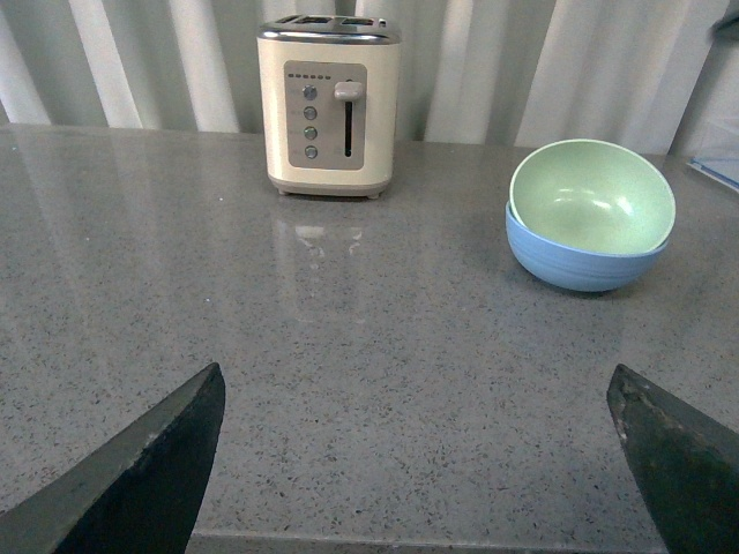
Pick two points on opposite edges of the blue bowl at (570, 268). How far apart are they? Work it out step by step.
Physical span ≈ 10.9 cm
Edge pixels: (509, 239), (645, 271)
Span in pixels = √((645 - 509)² + (271 - 239)²) = 140 px
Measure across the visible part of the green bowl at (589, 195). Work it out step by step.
Physical span ≈ 13.1 cm
Edge pixels: (511, 179), (674, 212)
Span in pixels = √((674 - 511)² + (212 - 179)²) = 166 px
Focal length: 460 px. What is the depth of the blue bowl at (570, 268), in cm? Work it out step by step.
Distance = focal length × physical span / span in pixels = 460 × 10.9 / 140 = 35.8 cm
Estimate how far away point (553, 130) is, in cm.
77.1
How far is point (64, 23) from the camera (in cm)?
71.4
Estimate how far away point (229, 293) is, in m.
0.384
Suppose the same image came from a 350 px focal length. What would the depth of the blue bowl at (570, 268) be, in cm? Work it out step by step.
Distance = focal length × physical span / span in pixels = 350 × 10.9 / 140 = 27.2 cm
